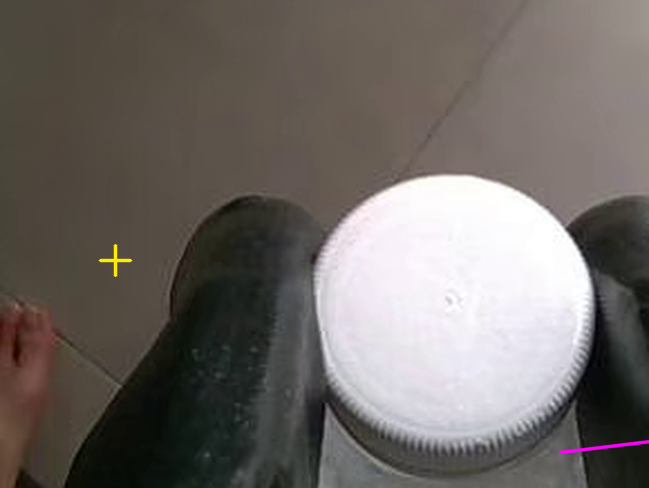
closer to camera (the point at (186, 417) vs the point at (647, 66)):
The point at (186, 417)
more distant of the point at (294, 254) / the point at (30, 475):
The point at (30, 475)
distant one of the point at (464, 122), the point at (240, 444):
The point at (464, 122)
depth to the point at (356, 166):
0.696 metres
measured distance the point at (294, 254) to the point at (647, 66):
0.637 metres
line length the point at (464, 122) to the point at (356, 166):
0.089 metres
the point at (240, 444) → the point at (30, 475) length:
0.699 metres
